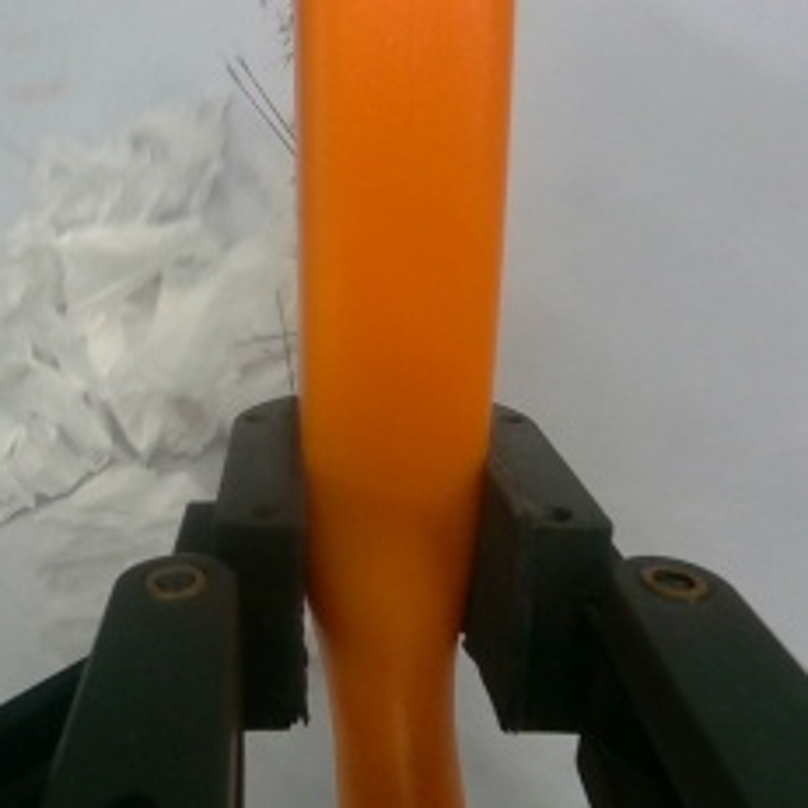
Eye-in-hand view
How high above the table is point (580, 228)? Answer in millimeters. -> 0 millimeters.
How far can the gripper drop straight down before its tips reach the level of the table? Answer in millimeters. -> 74 millimeters.
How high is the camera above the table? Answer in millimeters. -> 182 millimeters.
